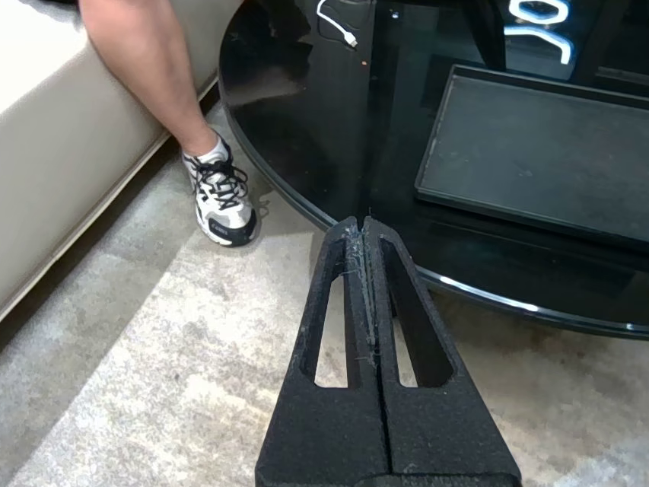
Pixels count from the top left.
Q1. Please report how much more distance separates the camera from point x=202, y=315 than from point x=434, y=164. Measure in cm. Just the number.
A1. 39.8

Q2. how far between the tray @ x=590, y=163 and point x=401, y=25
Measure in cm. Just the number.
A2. 36.3

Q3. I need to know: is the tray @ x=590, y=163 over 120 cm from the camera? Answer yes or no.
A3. No

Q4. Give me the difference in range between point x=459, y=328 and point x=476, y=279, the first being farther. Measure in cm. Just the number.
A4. 46.7

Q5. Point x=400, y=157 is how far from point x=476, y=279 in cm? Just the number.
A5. 17.9

